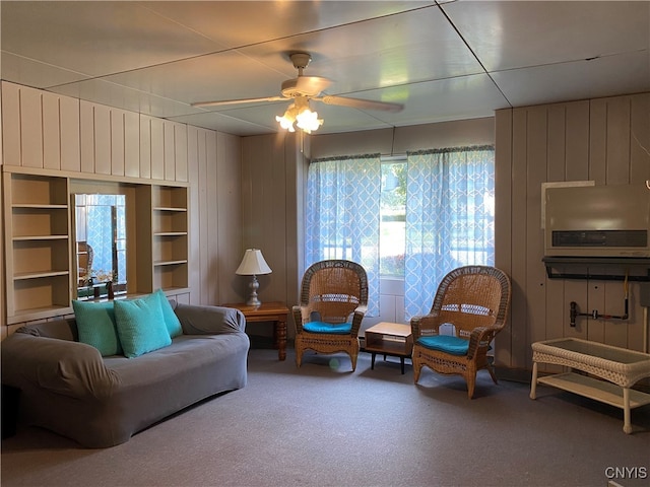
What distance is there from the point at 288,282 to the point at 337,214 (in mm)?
953

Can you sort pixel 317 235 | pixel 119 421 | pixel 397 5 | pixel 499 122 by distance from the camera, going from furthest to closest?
pixel 317 235
pixel 499 122
pixel 119 421
pixel 397 5

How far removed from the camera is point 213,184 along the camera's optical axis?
513 cm

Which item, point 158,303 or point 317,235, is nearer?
point 158,303

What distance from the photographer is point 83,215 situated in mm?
3838

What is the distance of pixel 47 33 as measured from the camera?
96.5 inches

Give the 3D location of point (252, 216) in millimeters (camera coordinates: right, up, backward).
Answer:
(-856, 317, -5520)

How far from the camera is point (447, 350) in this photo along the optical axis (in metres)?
3.74

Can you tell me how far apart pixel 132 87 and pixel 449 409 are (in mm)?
3332

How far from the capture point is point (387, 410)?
3441 mm

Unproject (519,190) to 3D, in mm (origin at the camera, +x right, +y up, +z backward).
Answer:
(1712, 469, -4121)

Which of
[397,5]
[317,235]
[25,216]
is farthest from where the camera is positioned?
[317,235]

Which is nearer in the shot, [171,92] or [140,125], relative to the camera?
[171,92]

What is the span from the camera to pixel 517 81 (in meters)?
3.34

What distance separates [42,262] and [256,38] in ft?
8.11

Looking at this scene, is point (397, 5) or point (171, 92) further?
point (171, 92)

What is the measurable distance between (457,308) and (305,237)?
6.31 ft

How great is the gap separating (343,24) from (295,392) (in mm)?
2764

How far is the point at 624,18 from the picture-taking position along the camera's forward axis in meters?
2.29

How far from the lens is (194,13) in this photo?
2.22 m

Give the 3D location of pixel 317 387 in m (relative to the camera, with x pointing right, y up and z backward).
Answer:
(-0.06, -1.21, -3.94)

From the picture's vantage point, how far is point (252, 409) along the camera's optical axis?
3475mm

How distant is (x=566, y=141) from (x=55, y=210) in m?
4.18
